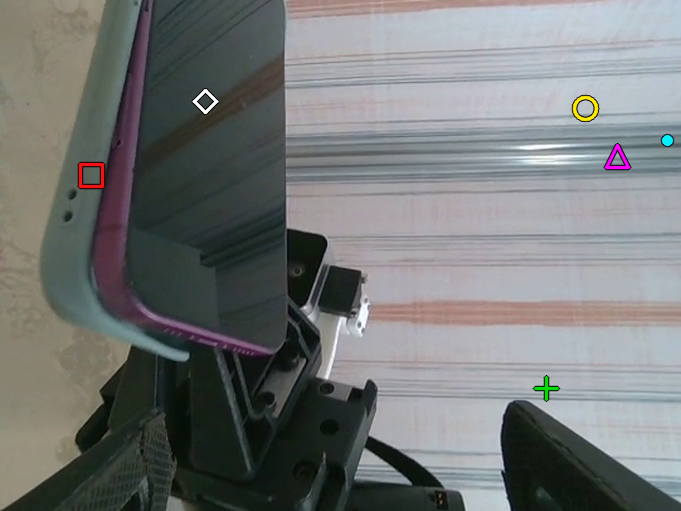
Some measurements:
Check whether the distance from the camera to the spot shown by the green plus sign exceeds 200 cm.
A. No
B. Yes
A. No
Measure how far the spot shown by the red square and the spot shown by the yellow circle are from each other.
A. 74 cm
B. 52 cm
A. 74 cm
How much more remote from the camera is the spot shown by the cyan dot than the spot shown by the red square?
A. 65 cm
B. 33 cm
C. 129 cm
A. 65 cm
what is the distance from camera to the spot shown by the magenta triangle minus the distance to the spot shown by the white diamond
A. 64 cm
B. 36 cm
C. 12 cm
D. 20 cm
A. 64 cm
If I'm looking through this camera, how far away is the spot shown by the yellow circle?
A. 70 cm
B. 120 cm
A. 70 cm
